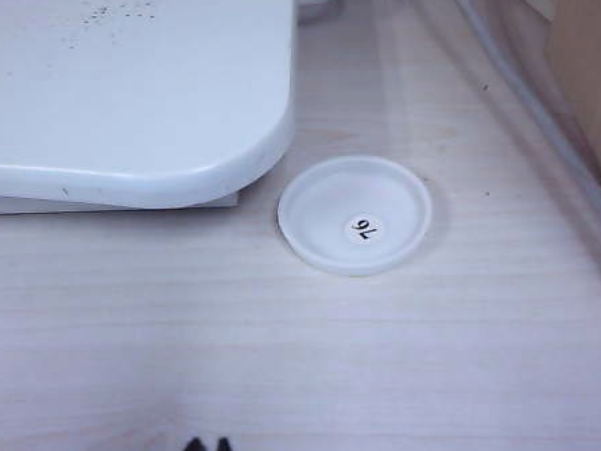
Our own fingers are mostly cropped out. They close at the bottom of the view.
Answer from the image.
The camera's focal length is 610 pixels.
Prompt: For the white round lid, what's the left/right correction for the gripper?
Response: right: 4.3 cm

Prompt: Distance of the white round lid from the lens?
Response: ~28.0 cm

